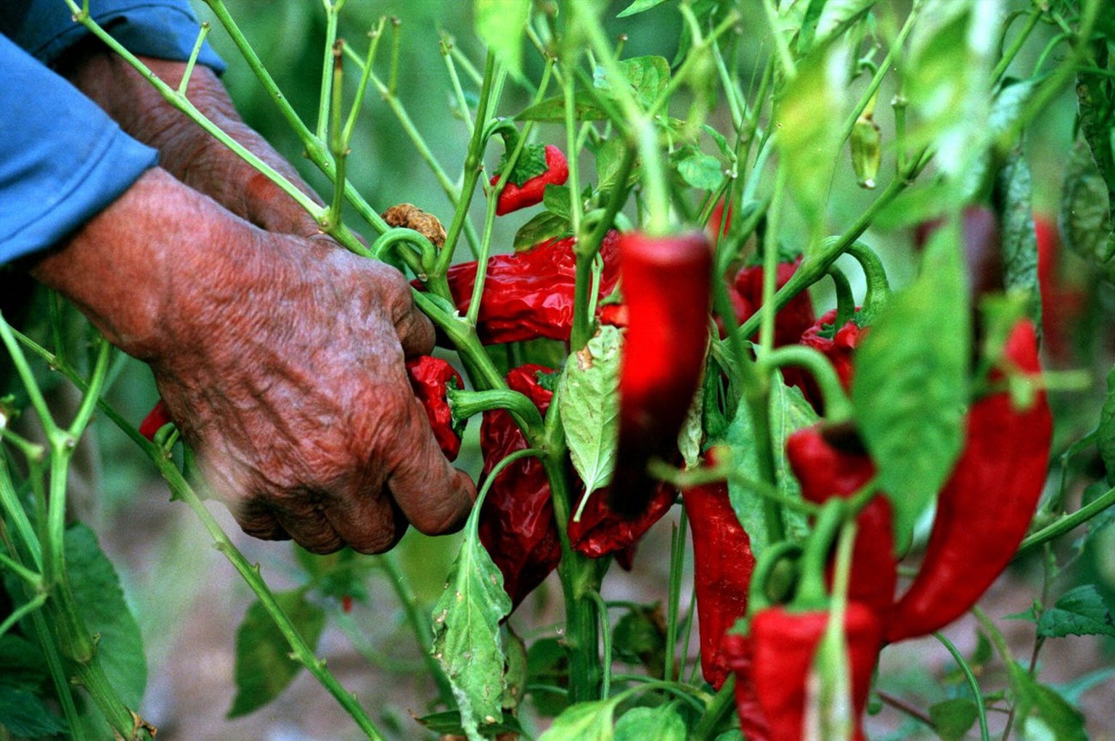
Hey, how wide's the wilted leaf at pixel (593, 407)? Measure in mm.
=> approx. 24 mm
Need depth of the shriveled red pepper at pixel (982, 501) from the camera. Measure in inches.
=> approx. 22.5 in
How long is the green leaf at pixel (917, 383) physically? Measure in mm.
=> approx. 91 mm
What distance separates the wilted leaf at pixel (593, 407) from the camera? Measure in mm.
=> approx. 690 mm
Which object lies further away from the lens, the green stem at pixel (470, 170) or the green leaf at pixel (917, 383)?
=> the green stem
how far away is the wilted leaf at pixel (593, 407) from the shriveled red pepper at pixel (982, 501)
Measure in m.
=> approx. 0.175 m
